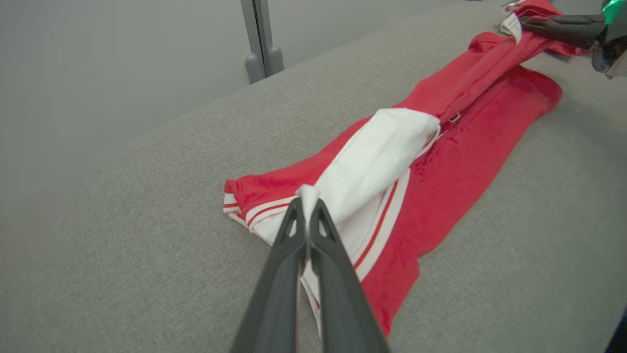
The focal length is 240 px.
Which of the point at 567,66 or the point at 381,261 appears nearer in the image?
the point at 381,261

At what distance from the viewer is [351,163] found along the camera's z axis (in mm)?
141

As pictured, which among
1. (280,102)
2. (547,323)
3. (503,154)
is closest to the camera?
(547,323)

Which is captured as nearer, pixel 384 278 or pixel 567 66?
pixel 384 278

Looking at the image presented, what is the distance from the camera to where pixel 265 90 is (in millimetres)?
353

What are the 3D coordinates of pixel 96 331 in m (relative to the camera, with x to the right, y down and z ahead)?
(-0.178, 0.117, 0.185)

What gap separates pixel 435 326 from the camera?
0.187 metres

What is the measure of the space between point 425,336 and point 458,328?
29 millimetres

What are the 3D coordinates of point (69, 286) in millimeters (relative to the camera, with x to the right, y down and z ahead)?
(-223, 89, 206)

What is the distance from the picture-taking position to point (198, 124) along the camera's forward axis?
1.029 ft

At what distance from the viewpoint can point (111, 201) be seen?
25.2cm

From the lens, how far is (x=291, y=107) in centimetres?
31.9

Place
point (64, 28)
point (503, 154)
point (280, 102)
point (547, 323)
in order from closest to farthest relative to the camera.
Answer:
point (547, 323) < point (503, 154) < point (280, 102) < point (64, 28)

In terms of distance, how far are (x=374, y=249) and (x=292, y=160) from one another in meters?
0.130

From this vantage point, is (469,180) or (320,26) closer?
(469,180)

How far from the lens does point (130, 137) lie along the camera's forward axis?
1.881 feet

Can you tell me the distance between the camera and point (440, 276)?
0.203 meters

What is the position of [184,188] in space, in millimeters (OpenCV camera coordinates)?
(-138, -1, 253)

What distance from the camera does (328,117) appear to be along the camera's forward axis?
300mm

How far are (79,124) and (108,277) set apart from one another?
1.575ft

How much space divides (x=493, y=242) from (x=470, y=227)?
2.4 cm

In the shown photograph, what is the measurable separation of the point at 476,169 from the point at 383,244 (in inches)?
5.53

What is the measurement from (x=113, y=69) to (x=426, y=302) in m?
0.661
